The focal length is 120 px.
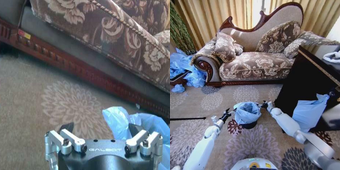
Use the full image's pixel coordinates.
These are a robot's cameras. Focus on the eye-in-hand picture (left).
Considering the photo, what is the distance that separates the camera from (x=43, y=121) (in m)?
0.525

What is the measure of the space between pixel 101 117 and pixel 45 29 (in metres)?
0.502

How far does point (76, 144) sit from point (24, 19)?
2.146 feet

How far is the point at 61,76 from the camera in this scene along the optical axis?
85.9 centimetres

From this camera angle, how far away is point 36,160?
1.327ft

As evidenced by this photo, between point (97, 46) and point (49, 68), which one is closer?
point (97, 46)

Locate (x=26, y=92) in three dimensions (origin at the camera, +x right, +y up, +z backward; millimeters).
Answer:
(-280, -26, -600)

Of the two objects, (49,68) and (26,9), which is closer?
(26,9)

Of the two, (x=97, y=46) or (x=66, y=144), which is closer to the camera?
(x=66, y=144)

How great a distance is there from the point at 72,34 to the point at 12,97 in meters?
0.352

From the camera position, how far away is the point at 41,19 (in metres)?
0.583

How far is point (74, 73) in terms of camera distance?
2.548 ft

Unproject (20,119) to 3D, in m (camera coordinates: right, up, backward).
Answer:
(-0.248, -0.102, -0.483)

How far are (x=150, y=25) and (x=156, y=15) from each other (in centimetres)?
13.4

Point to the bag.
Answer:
(155,129)

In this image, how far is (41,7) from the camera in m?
0.550

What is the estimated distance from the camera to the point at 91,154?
0.119 m

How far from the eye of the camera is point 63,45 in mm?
709
